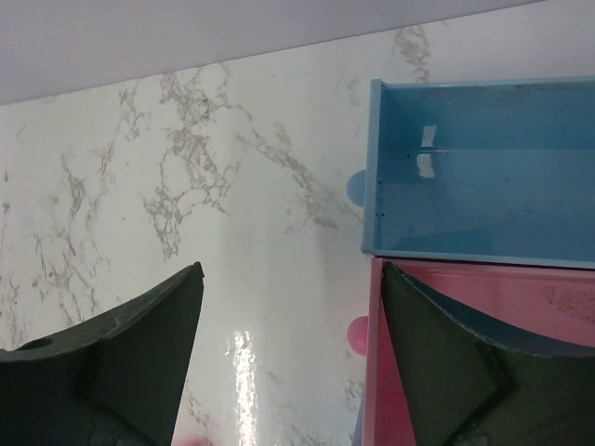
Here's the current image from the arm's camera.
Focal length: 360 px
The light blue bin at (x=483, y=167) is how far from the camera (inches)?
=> 7.9 in
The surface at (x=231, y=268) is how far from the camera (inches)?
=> 9.4 in
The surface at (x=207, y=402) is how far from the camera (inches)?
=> 9.1 in
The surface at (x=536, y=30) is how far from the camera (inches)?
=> 8.3 in
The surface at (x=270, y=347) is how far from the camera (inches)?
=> 8.9 in
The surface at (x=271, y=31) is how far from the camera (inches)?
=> 9.0 in
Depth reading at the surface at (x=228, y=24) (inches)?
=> 8.7 in
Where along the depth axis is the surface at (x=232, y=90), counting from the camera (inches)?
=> 10.0 in
